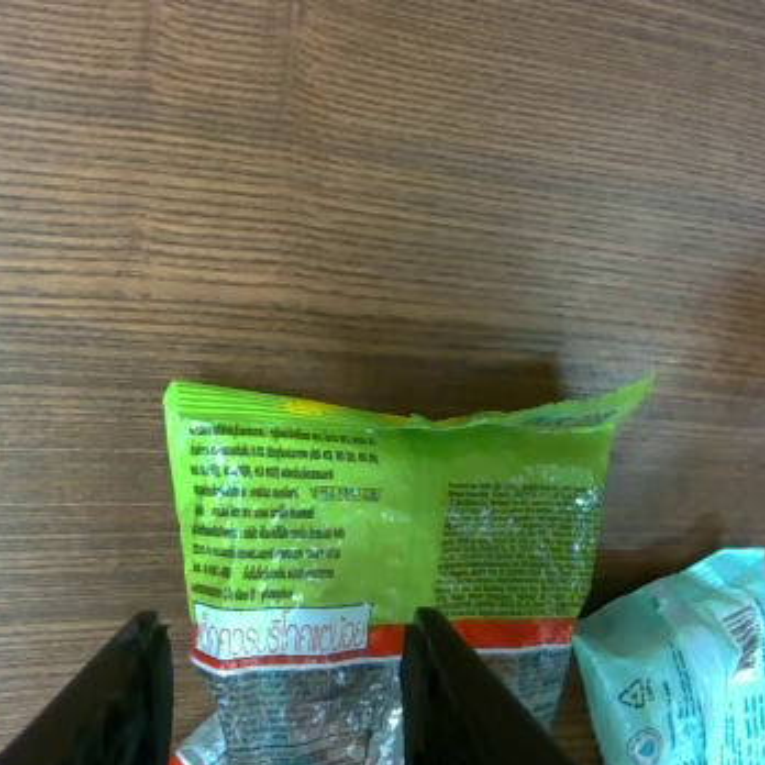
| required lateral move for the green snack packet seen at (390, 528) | Right. |
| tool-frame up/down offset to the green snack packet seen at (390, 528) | 0.039 m down. |
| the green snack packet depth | 0.184 m. |
